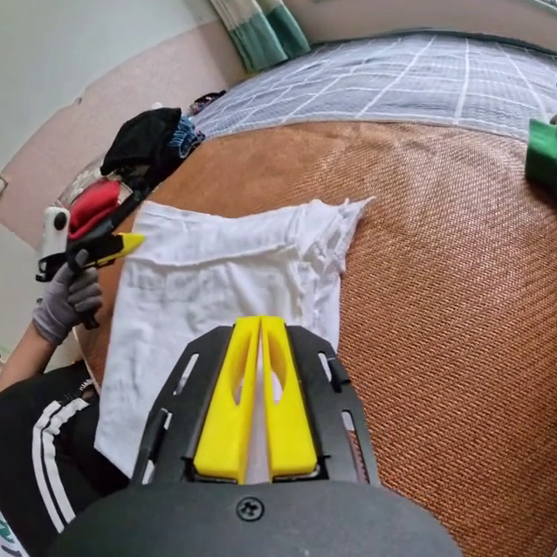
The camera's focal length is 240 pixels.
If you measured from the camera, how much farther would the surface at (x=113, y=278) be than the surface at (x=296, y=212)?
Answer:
roughly 14.3 cm
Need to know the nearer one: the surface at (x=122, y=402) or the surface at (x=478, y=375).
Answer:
the surface at (x=478, y=375)
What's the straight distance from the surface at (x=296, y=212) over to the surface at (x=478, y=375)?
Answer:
roughly 26.8 cm
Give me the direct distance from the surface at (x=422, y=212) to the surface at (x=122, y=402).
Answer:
roughly 43.2 cm
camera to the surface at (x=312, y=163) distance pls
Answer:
roughly 39.4 cm
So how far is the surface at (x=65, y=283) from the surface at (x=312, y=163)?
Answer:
roughly 44.1 cm
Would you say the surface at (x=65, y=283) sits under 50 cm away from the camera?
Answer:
yes
